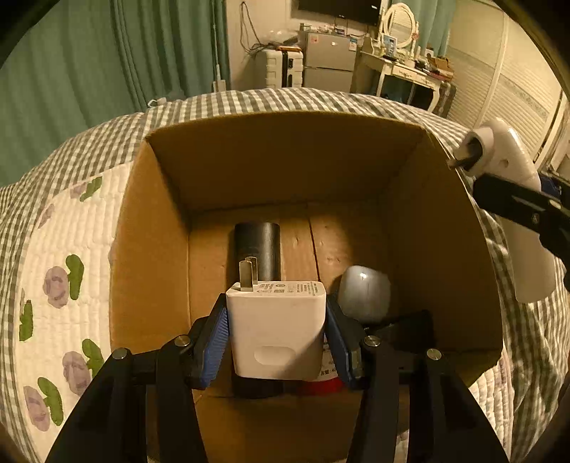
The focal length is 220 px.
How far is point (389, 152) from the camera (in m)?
0.16
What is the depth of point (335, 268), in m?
0.20
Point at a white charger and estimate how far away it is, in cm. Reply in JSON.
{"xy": [276, 319], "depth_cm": 9.8}
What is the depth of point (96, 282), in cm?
16.6
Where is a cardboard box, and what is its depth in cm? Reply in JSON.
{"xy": [365, 190], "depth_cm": 20.9}
